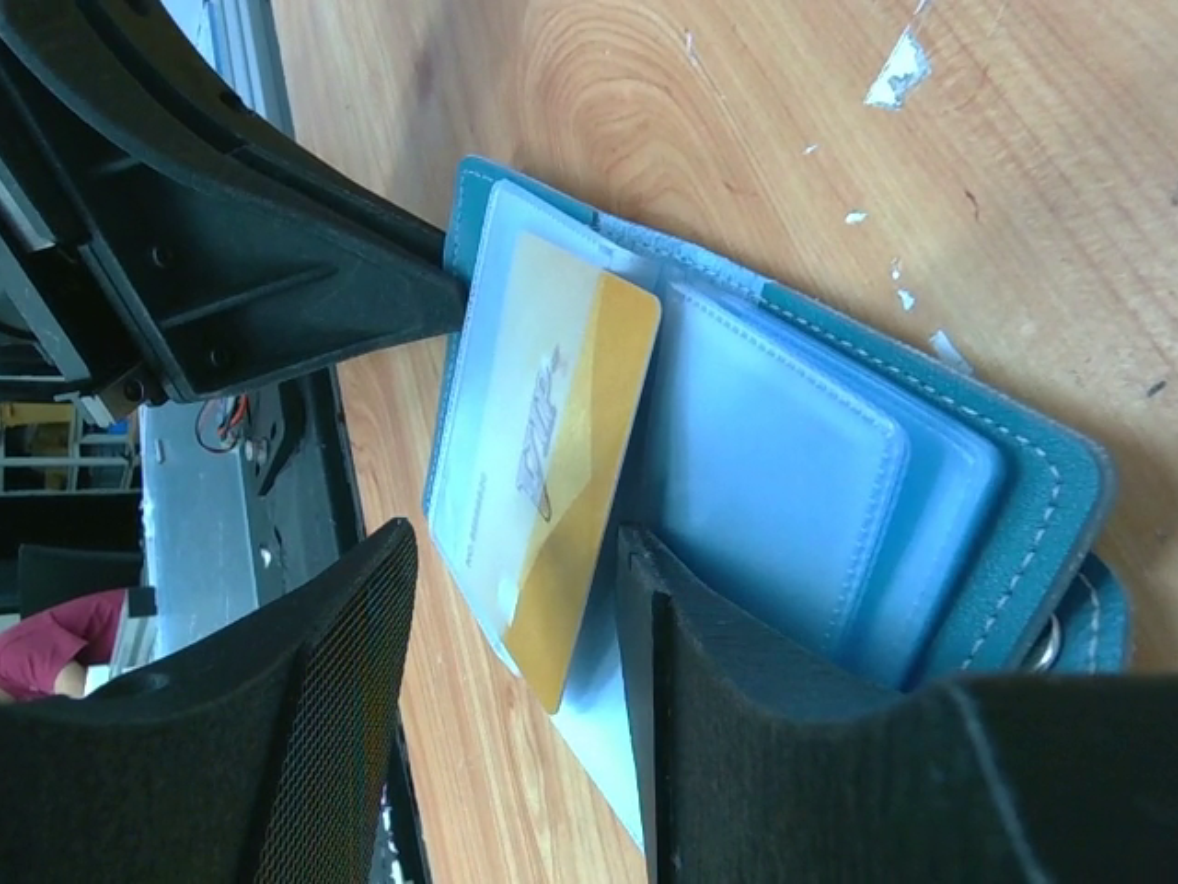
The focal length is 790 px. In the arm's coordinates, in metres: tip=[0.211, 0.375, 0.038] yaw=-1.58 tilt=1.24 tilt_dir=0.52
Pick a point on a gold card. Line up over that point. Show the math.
Gold card: at (558, 442)
Where the gripper would land: (555, 540)
Gap right in the picture ≈ 0.002 m
Gap up in the picture ≈ 0.019 m
Picture right, in the arm's axes = (cos(yaw), sin(yaw)) = (cos(-1.58), sin(-1.58)) = (-0.009, -1.000)
Picture up, in the arm's axes = (-sin(yaw), cos(yaw)) = (1.000, -0.009)
Move = gap right × picture right + gap up × picture up = 0.002 × (-0.009, -1.000) + 0.019 × (1.000, -0.009) = (0.019, -0.002) m
Target = tip + move = (0.211, 0.375) + (0.019, -0.002) = (0.230, 0.373) m
Length of the move = √(0.019² + (-0.002)²) = 0.019 m
Lined up already (within 0.02 m)? 0.019 < 0.02, so yes
